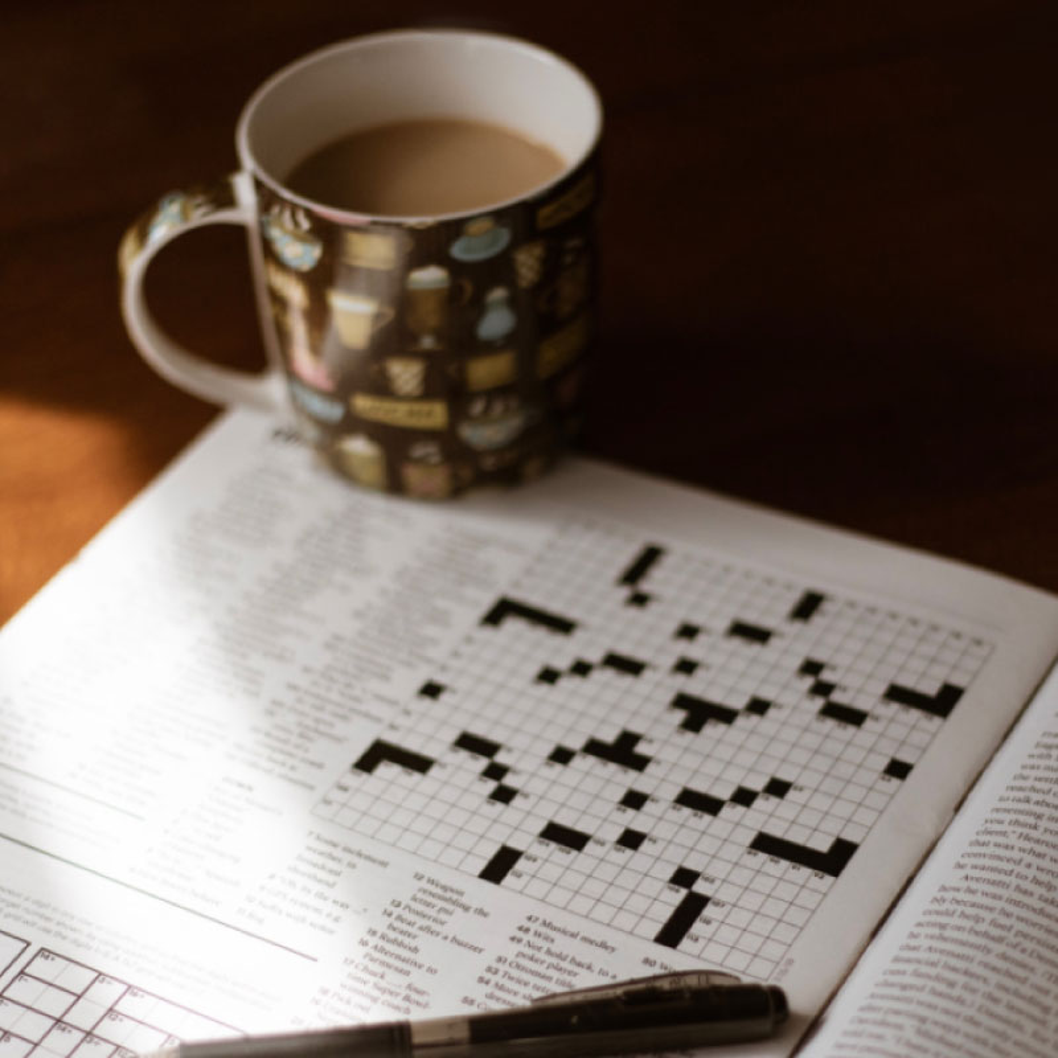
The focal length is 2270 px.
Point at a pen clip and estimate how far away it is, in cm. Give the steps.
Position in the image: (640, 985)
Endpoints: (532, 1001), (738, 977)
Apparent span = √((738 − 532)² + (1001 − 977)²) = 207 px
Actual span ≈ 4.0 cm
Depth = focal length × actual span / apparent span = 2270 × 4.0 / 207 = 43.9 cm
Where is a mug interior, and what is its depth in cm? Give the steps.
Position in the image: (417, 94)
Endpoints: (242, 113), (591, 86)
Apparent span = √((591 − 242)² + (113 − 86)²) = 350 px
Actual span ≈ 8.2 cm
Depth = focal length × actual span / apparent span = 2270 × 8.2 / 350 = 53.2 cm
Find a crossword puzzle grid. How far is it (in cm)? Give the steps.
Position in the image: (660, 742)
Endpoints: (327, 795), (956, 700)
Apparent span = √((956 − 327)² + (795 − 700)²) = 636 px
Actual span ≈ 13.7 cm
Depth = focal length × actual span / apparent span = 2270 × 13.7 / 636 = 48.9 cm
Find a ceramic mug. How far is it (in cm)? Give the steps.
Position in the image: (405, 281)
Endpoints: (397, 491), (409, 31)
Apparent span = √((409 − 397)² + (491 − 31)²) = 460 px
Actual span ≈ 10.5 cm
Depth = focal length × actual span / apparent span = 2270 × 10.5 / 460 = 51.8 cm
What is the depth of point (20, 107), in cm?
66.0
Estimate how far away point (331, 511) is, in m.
0.543
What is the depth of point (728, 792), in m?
0.478
